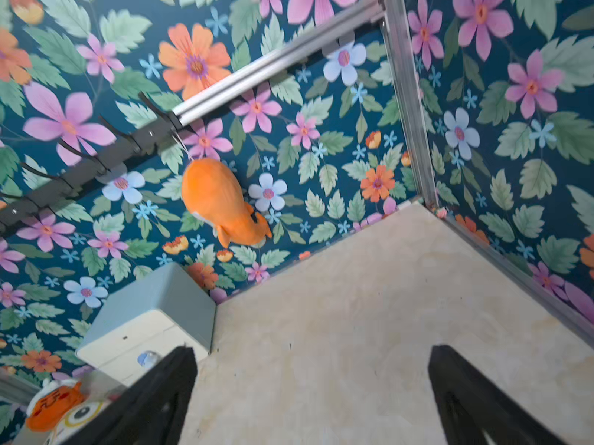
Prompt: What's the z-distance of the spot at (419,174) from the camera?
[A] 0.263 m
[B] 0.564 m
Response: B

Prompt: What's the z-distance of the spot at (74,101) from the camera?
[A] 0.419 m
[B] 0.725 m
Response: A

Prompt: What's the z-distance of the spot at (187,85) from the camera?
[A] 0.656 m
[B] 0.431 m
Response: B

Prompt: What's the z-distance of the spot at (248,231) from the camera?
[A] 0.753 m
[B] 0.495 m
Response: B

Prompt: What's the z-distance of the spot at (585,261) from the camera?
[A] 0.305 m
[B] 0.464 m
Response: A

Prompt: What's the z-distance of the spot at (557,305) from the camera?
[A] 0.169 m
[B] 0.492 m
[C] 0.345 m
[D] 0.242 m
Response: C

